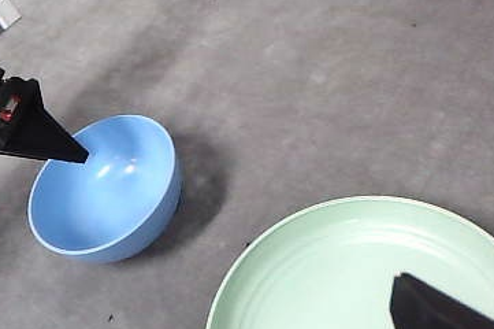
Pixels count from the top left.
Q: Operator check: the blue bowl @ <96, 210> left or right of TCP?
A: Left.
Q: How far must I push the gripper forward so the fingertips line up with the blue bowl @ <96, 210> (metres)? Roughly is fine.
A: Approximately 0.37m.
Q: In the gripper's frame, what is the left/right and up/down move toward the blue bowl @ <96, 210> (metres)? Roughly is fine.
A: 0.06m to the left, then 0.17m down.
